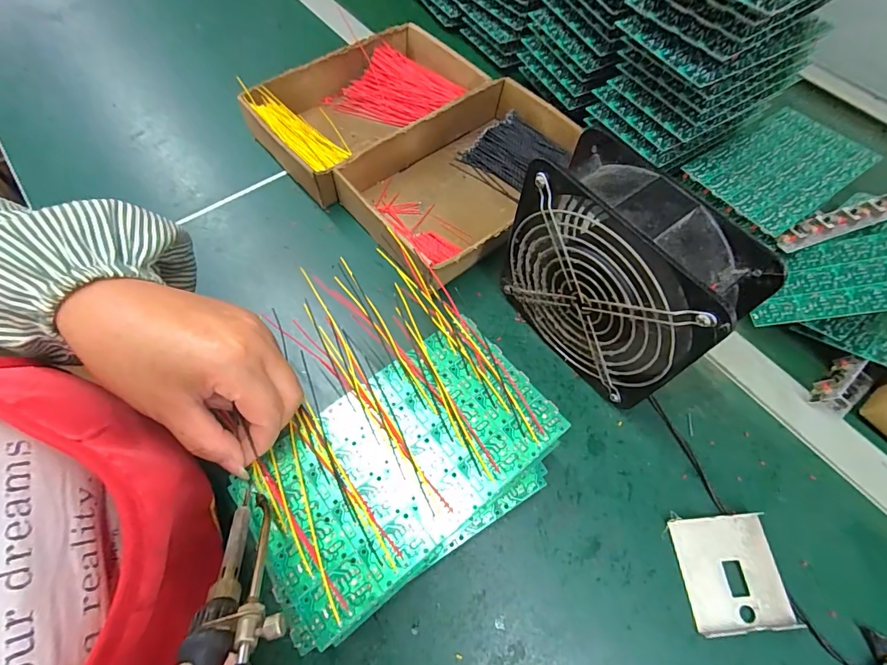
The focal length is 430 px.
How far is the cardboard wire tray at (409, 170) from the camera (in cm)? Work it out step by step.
Endpoints: (273, 77), (504, 243)
Actual size ≈ 29.7 cm
Apparent size = √((504 - 273)² + (243 - 77)²) = 284 px
Distance from the camera = focal length × actual size / apparent size = 430 × 29.7 / 284 = 45.0 cm
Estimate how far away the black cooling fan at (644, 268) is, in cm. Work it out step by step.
Endpoints: (530, 161), (713, 347)
Actual size ≈ 18.8 cm
Apparent size = √((713 - 530)² + (347 - 161)²) = 261 px
Distance from the camera = focal length × actual size / apparent size = 430 × 18.8 / 261 = 31.0 cm
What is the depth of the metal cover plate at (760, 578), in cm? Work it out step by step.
Endpoints: (718, 515), (752, 632)
Actual size ≈ 8.3 cm
Apparent size = √((752 - 718)² + (632 - 515)²) = 122 px
Distance from the camera = focal length × actual size / apparent size = 430 × 8.3 / 122 = 29.3 cm
